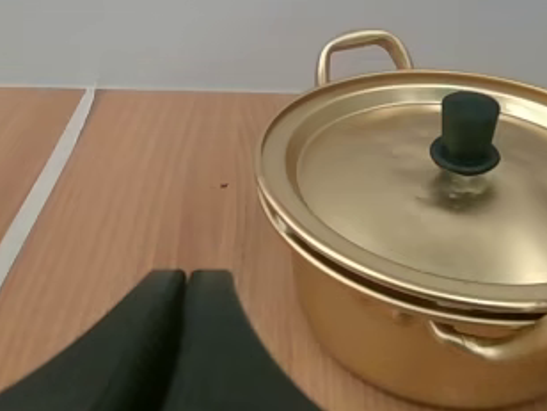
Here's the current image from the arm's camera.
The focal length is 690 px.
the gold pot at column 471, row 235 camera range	9.8 in.
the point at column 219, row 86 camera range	19.3 in.
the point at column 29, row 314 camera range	12.5 in.
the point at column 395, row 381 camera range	10.7 in.
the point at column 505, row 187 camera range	10.6 in.
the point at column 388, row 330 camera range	9.9 in.
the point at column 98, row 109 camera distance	18.5 in.
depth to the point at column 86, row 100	18.9 in.
